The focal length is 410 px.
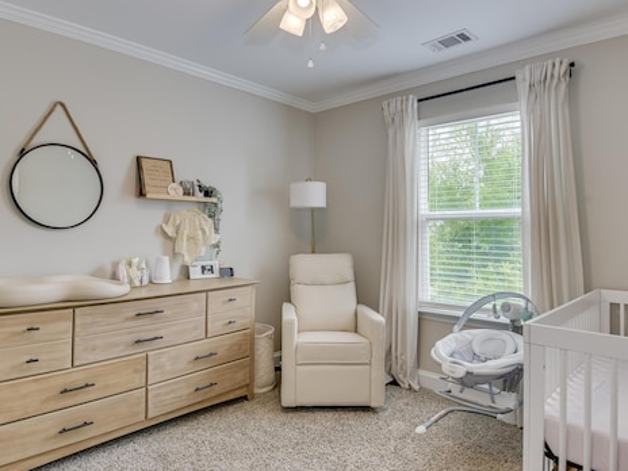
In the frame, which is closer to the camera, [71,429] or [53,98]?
[71,429]

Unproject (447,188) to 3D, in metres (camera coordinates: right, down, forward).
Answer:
(1.05, -0.37, 3.32)

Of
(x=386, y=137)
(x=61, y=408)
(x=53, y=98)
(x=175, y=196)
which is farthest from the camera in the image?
(x=386, y=137)

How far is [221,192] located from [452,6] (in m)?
2.04

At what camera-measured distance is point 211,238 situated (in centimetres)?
315

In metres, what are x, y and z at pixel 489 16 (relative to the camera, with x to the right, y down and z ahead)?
(1.02, -1.28, 2.52)

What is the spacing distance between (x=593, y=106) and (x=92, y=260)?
333 centimetres

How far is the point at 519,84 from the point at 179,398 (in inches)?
120

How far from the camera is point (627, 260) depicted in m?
2.56

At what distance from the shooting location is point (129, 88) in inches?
110

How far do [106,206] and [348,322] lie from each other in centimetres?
198

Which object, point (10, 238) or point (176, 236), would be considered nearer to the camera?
point (10, 238)

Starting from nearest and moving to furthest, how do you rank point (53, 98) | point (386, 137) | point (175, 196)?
1. point (53, 98)
2. point (175, 196)
3. point (386, 137)

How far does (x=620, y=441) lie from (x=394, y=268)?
1988mm

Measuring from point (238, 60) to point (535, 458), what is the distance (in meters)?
2.97

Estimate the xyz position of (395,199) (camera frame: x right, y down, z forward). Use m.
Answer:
(0.66, -0.29, 3.41)

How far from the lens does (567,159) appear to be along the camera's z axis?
2666 mm

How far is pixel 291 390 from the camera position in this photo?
2.77m

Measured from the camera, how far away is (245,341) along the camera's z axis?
2.93 meters

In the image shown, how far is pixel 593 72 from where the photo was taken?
268cm

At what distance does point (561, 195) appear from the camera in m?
2.67

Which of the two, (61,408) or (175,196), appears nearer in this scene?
(61,408)

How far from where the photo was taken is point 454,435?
2515 mm
